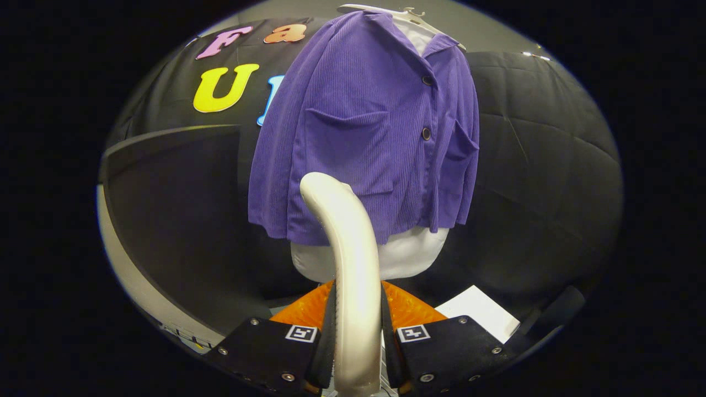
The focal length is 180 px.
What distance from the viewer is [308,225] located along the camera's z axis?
267 millimetres

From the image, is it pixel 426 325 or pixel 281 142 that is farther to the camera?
pixel 281 142

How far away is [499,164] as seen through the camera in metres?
0.544

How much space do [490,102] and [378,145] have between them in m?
0.764

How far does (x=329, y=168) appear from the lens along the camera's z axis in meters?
0.248

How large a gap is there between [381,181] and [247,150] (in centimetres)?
67.6

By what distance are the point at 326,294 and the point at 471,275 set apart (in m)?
0.816

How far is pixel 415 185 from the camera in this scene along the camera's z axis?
0.898 ft

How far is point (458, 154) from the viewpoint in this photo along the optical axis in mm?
267

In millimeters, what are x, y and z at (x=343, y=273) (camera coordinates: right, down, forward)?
(-9, 50, 109)

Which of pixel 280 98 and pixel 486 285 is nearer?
pixel 280 98

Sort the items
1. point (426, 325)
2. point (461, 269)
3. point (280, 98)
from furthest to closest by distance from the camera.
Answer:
point (461, 269) → point (280, 98) → point (426, 325)

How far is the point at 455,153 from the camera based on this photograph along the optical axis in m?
0.266

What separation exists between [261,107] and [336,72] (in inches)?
24.21

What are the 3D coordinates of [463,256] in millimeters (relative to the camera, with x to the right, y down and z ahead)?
(484, 265, 699)

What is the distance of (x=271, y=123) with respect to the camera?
0.731ft

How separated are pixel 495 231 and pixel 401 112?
65.9cm

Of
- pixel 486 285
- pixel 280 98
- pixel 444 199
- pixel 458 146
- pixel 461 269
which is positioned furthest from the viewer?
pixel 461 269

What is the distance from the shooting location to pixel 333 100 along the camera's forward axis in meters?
0.211

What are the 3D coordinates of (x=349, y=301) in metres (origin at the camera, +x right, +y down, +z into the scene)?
(-0.005, 0.066, 0.095)

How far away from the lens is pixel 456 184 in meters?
0.310

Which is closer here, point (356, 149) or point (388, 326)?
point (388, 326)

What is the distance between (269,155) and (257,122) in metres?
0.578
